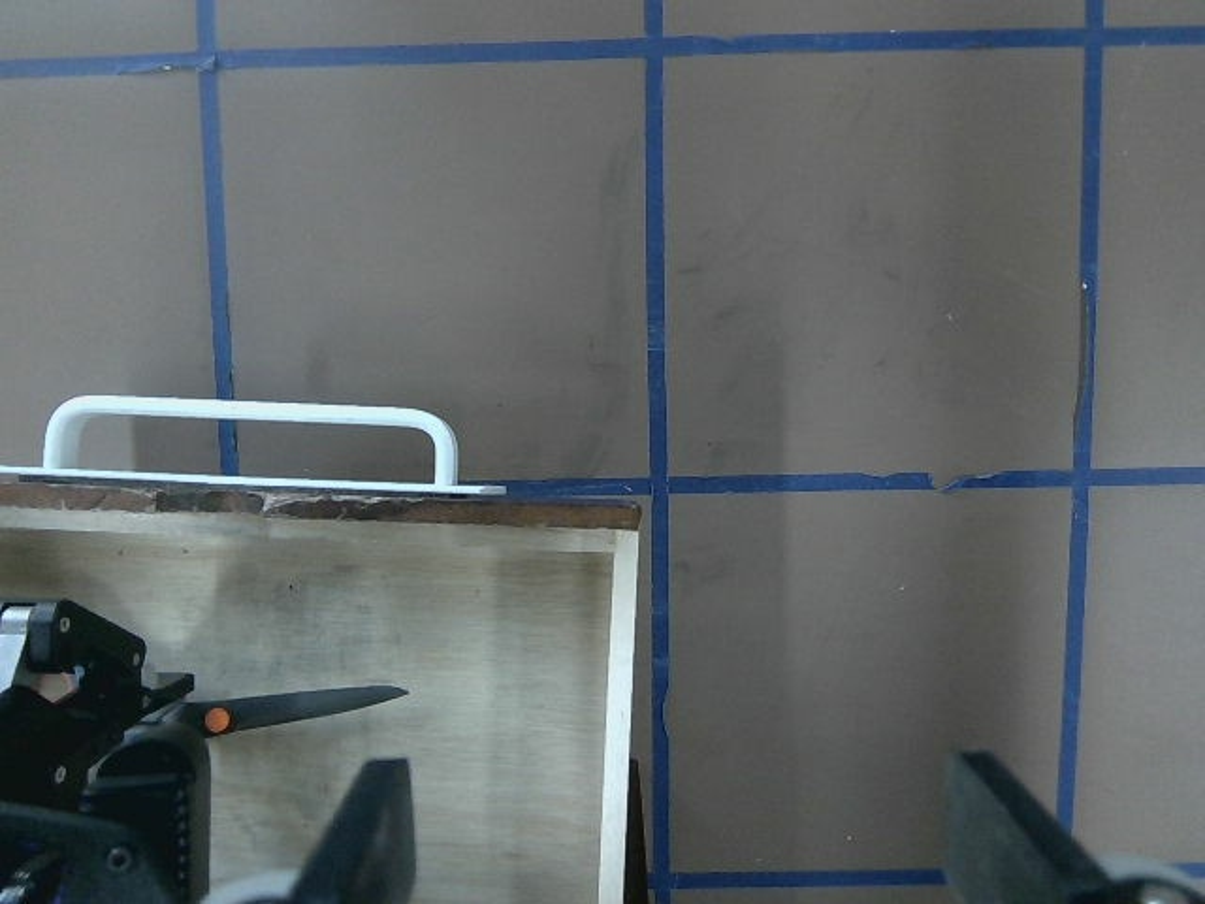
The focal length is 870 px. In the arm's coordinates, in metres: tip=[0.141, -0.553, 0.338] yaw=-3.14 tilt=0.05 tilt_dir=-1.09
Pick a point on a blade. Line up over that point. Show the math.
Blade: at (215, 716)
Going straight down, the gripper lands at: (642, 524)
Gap right in the image ≈ -0.179 m
Gap up in the image ≈ -0.057 m
Image right, in the arm's axes = (cos(yaw), sin(yaw)) = (cos(-3.14), sin(-3.14)) = (-1.000, -0.002)
Image up, in the arm's axes = (-sin(yaw), cos(yaw)) = (0.002, -1.000)
Move = gap right × image right + gap up × image up = -0.179 × (-1.000, -0.002) + (-0.057) × (0.002, -1.000) = (0.179, 0.057) m
Target = tip + move = (0.141, -0.553) + (0.179, 0.057) = (0.320, -0.496) m
Length of the move = √(0.179² + 0.057²) = 0.188 m
Lined up already (within 0.02 m)? 0.188 ≥ 0.02, so no
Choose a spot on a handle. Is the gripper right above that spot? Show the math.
Handle: at (61, 452)
Going straight down, the gripper lands at: (642, 524)
Gap right in the image ≈ -0.232 m
Gap up in the image ≈ 0.053 m
Image right, in the arm's axes = (cos(yaw), sin(yaw)) = (cos(-3.14), sin(-3.14)) = (-1.000, -0.002)
Image up, in the arm's axes = (-sin(yaw), cos(yaw)) = (0.002, -1.000)
Move = gap right × image right + gap up × image up = -0.232 × (-1.000, -0.002) + 0.053 × (0.002, -1.000) = (0.232, -0.053) m
Target = tip + move = (0.141, -0.553) + (0.232, -0.053) = (0.373, -0.606) m
Length of the move = √(0.232² + (-0.053)²) = 0.238 m
Lined up (within 0.02 m)? 0.238 ≥ 0.02, so no
